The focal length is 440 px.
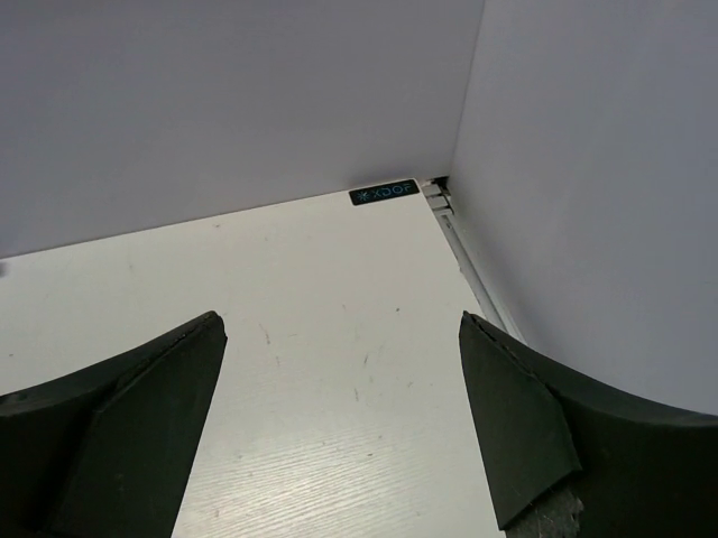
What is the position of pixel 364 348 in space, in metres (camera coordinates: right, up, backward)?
(0.006, -0.089, -0.544)

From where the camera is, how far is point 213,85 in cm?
51.4

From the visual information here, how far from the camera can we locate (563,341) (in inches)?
20.30

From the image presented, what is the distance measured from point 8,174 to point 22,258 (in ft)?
0.488

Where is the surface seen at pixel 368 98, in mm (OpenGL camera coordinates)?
(12, 236, -581)

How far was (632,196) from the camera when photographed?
0.374 metres

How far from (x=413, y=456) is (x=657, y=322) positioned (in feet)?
0.883

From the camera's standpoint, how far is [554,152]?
1.509 feet

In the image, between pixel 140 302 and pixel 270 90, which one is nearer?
pixel 270 90

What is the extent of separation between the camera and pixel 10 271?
2.011 ft

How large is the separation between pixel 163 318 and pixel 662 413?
585mm

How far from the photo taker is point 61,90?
1.557 ft

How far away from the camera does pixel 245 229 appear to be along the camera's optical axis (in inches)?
25.80

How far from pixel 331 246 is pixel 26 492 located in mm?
579

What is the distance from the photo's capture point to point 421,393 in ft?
1.670

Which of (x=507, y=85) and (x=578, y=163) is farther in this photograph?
(x=507, y=85)

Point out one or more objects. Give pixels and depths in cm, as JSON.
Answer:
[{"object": "table", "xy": [314, 291], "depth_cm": 59.2}]

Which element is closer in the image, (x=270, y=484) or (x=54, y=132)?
(x=270, y=484)
